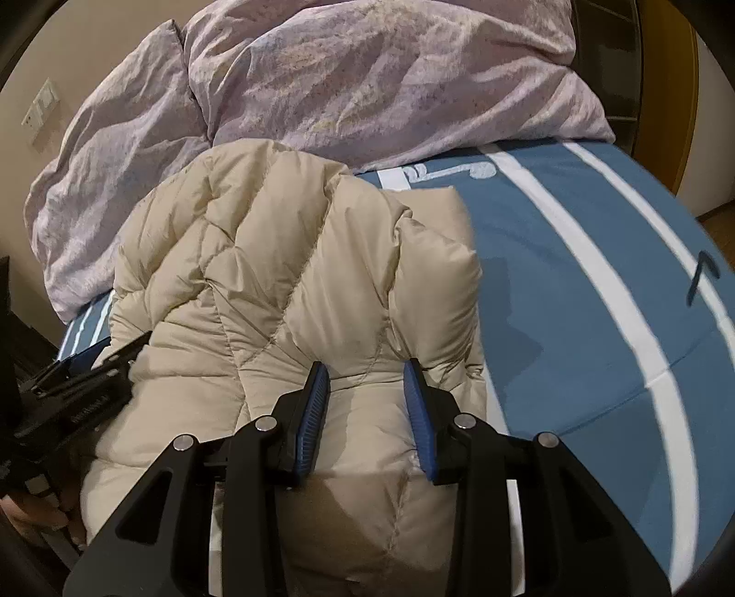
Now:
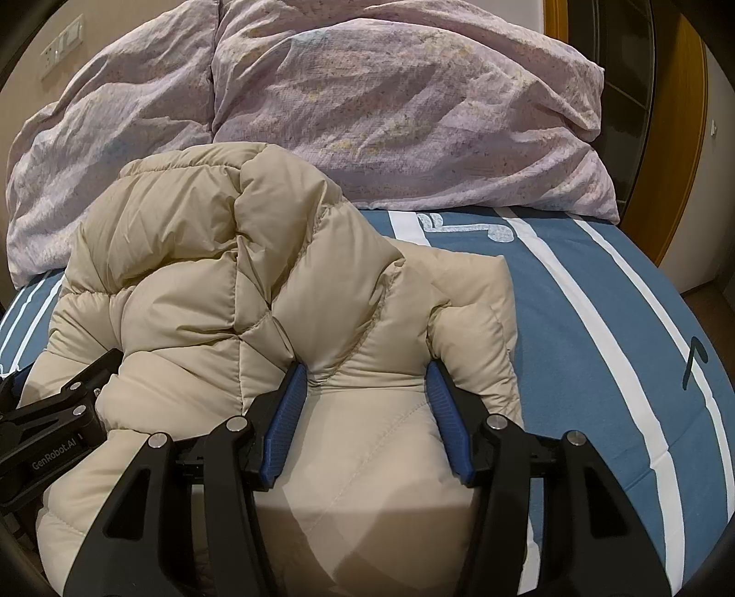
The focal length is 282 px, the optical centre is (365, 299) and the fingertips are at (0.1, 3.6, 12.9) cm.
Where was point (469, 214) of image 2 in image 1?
[452, 158]
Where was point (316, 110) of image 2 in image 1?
[291, 101]
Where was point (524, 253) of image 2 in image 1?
[506, 185]
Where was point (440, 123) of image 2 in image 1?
[403, 83]
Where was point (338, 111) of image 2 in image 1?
[310, 97]
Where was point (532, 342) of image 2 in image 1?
[510, 267]
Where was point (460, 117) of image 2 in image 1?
[419, 73]
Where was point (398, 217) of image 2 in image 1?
[386, 175]
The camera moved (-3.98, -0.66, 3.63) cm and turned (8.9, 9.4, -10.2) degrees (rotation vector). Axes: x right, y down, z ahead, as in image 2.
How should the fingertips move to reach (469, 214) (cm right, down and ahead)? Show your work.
Same point in image 1: (452, 158)
Lens distortion: too large to triangulate
Estimated depth ~ 28.3 cm
Right of the camera ~ 11.3 cm
Down from the camera ~ -9.3 cm
Offset = (right, down, depth) - fingertips = (11.3, -9.3, 28.3) - (0.1, 3.6, 12.9) = (11.2, -12.9, 15.4) cm
Would the fingertips close on that exact spot? no
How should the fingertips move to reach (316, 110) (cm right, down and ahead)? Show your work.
Same point in image 1: (291, 101)
Lens distortion: significant, but it mostly cancels in the depth
Corrected for the turn = (291, 101) rotated by (-8.9, -9.4, 10.2) degrees = (280, 140)
Parallax in x = 280 - 316 = -36 px
Pixels from centre = 280 - 365 = -85 px
Depth = (focal length * move right - pixels from centre * move ahead) / parallax = (282 * (-3.98) - (-85) * 3.63) / (-36) = (-1122.36 - (-308.55)) / (-36) = -813.81 / (-36) = 22.6 cm
Right of the camera ~ -4.7 cm
Down from the camera ~ -18.3 cm
Offset = (right, down, depth) - fingertips = (-4.7, -18.3, 22.6) - (0.1, 3.6, 12.9) = (-4.8, -21.9, 9.7) cm
Would the fingertips close on that exact spot? no
